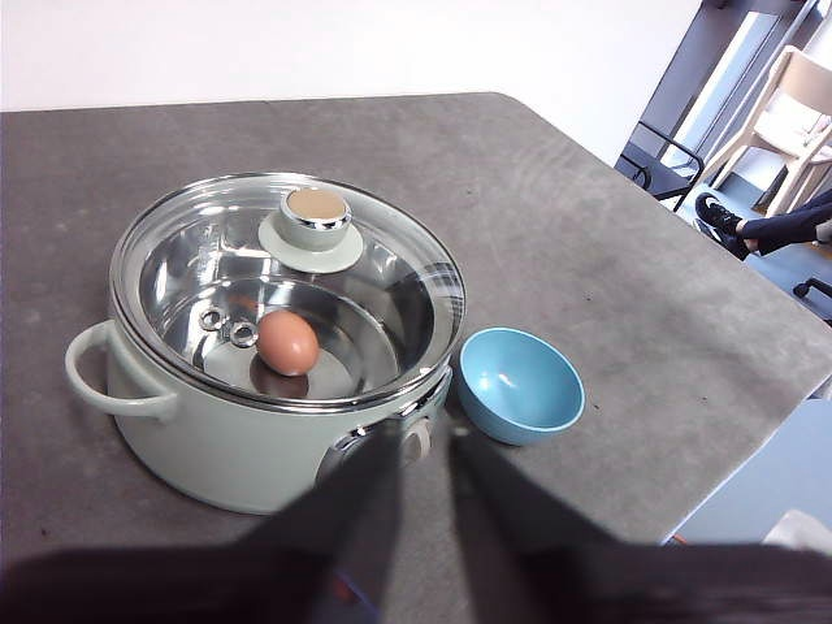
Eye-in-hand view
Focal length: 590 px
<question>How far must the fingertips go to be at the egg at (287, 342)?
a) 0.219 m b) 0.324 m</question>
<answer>b</answer>
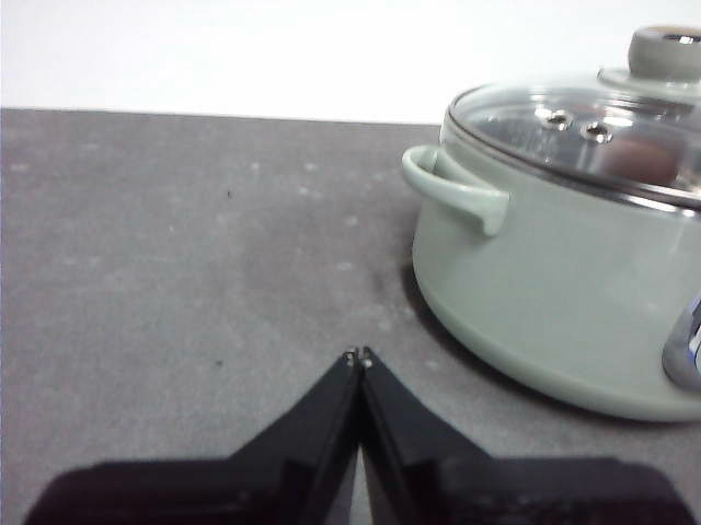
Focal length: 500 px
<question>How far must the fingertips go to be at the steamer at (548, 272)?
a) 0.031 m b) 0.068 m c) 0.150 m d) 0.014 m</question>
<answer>c</answer>
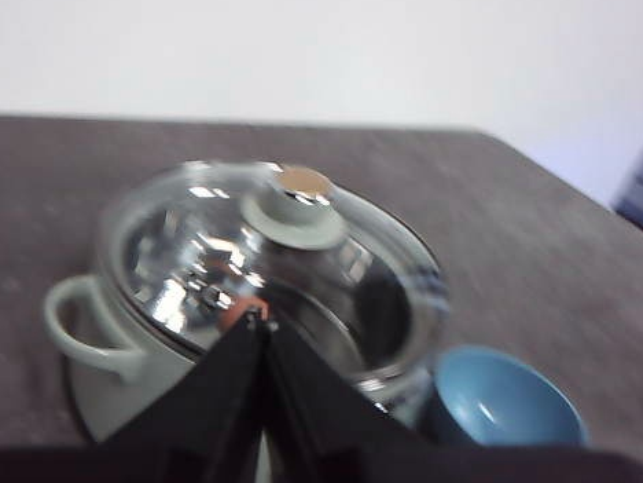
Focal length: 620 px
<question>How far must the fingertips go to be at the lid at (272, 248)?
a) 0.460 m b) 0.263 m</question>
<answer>b</answer>
